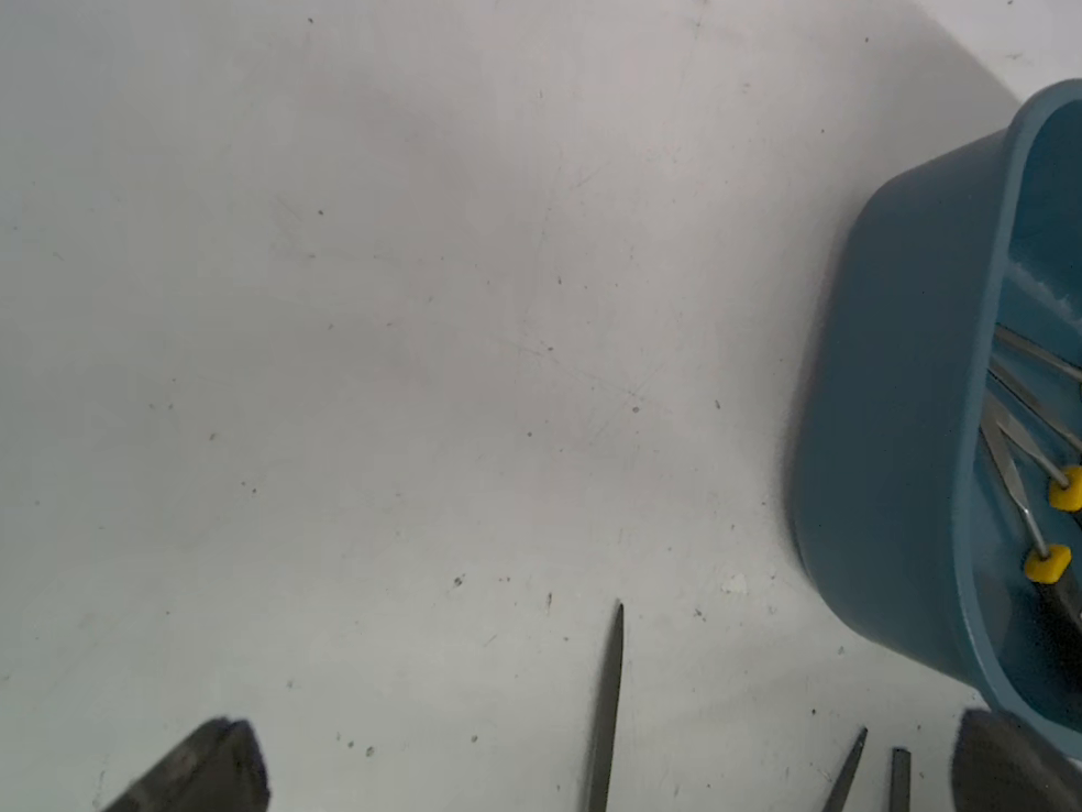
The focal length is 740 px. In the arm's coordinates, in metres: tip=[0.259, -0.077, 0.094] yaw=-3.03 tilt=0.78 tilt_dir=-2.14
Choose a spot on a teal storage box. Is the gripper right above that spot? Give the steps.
Teal storage box: at (1059, 232)
Where the gripper would land: (387, 604)
Offset right in the picture ≈ 0.223 m
Offset up in the picture ≈ 0.098 m
Picture right, in the arm's axes = (cos(yaw), sin(yaw)) = (cos(-3.03), sin(-3.03)) = (-0.994, -0.111)
Picture up, in the arm's axes = (-sin(yaw), cos(yaw)) = (0.111, -0.994)
Move = offset right × picture right + offset up × picture up = 0.223 × (-0.994, -0.111) + 0.098 × (0.111, -0.994) = (-0.211, -0.122) m
Goal = tip + move = (0.259, -0.077) + (-0.211, -0.122) = (0.048, -0.199) m
Length of the move = √((-0.211)² + (-0.122)²) = 0.244 m
Lined up (within 0.02 m)? 0.244 ≥ 0.02, so no
